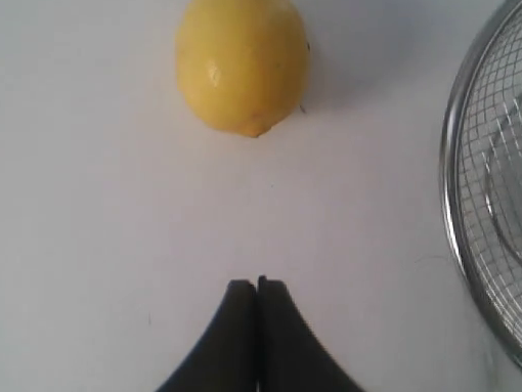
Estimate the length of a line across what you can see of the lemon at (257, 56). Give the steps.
Actual span: about 5.6 cm
Edge pixels: (175, 56), (309, 56)
Span in pixels = 309 - 175 = 134 px
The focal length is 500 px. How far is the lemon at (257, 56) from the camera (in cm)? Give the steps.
Distance = focal length * actual span / span in pixels = 500 * 5.6 / 134 = 20.9 cm
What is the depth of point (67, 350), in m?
0.230
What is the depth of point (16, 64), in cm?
24.0
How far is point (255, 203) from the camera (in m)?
0.246
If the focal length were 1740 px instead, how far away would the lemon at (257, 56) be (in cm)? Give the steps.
Distance = focal length * actual span / span in pixels = 1740 * 5.6 / 134 = 72.7 cm
